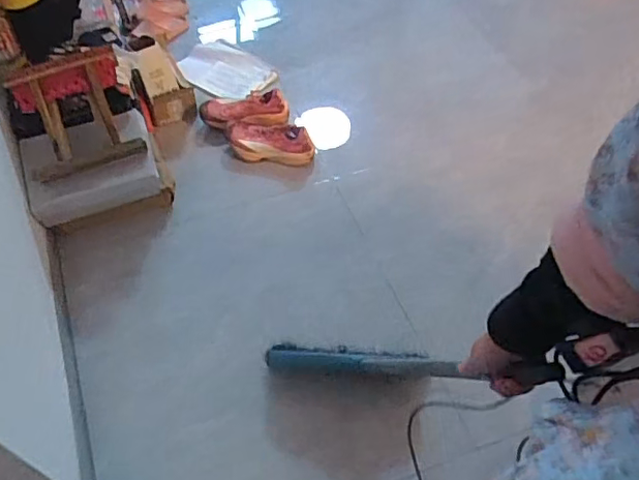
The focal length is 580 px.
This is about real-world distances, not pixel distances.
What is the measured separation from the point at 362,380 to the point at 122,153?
2.518ft

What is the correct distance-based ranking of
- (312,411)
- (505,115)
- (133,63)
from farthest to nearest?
(505,115) → (133,63) → (312,411)

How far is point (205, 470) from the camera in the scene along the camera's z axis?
1228 mm

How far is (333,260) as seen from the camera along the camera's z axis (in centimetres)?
151.7

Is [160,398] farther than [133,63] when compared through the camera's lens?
No

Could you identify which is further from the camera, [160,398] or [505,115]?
[505,115]

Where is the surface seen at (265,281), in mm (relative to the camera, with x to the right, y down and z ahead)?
(-141, 104, 1471)

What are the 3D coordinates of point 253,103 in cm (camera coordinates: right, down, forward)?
(-19.7, -40.3, 169.9)

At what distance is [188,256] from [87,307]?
0.281 metres

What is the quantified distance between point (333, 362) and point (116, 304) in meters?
0.536

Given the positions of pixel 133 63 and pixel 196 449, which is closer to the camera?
pixel 196 449

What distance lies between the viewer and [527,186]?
1.710 meters

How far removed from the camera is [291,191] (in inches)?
63.61

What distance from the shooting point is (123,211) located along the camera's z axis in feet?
4.907

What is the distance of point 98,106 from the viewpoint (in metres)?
1.394

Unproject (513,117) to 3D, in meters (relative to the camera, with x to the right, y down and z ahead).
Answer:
(0.612, -0.394, 1.914)

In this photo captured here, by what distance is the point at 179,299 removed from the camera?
141.7cm

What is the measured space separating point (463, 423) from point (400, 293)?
0.335 metres

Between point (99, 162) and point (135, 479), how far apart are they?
2.264ft

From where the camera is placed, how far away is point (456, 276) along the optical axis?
1.514 m

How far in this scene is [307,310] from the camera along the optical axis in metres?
1.418

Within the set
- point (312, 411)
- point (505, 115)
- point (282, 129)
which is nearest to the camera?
point (312, 411)

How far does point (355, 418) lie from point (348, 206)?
1.836ft
